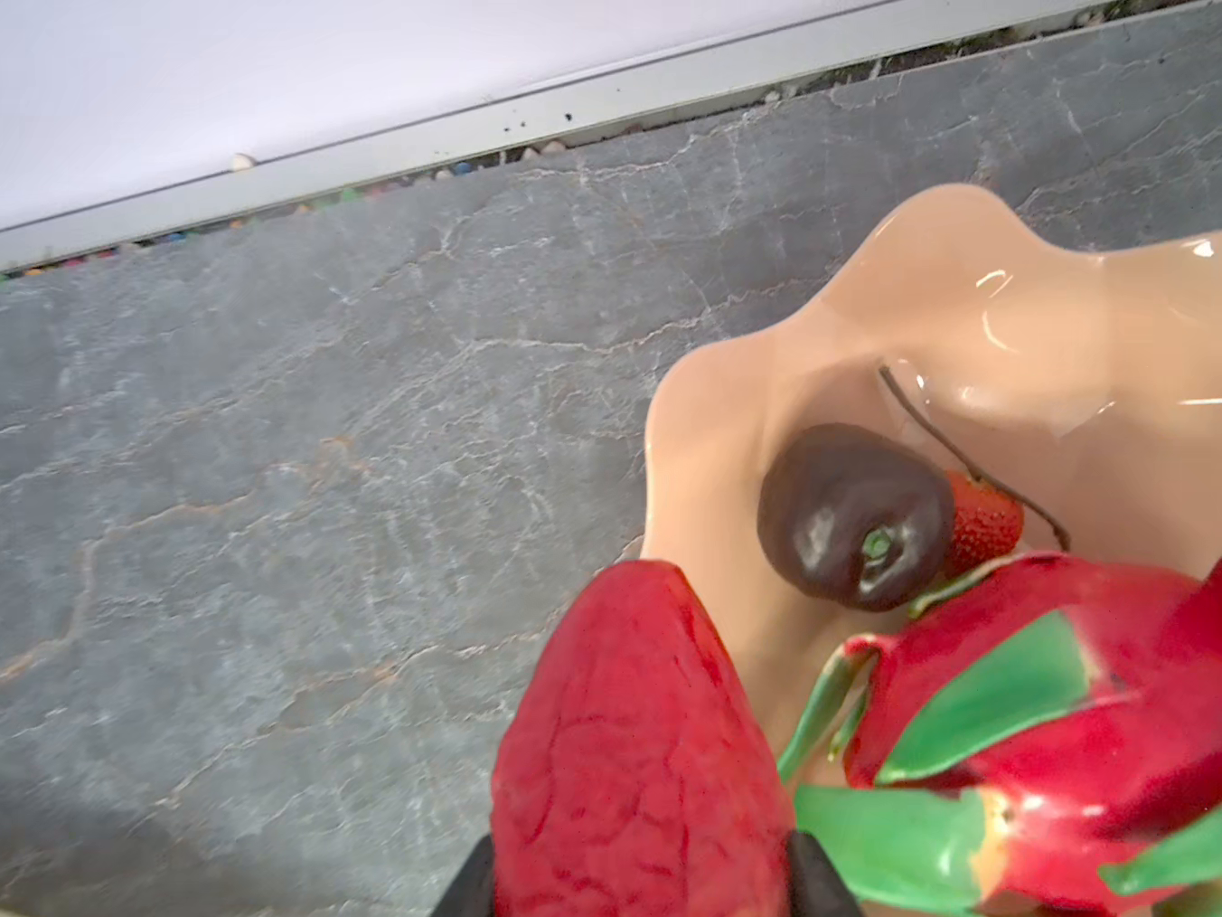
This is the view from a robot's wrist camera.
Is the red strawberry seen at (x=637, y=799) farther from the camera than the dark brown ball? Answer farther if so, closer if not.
Closer
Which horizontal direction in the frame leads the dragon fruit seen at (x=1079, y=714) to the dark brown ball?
Left
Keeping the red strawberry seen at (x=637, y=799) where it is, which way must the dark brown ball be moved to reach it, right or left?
Left
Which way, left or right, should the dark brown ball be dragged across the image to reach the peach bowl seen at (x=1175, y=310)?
Right
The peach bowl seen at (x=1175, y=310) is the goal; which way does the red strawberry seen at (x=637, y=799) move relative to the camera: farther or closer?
Farther
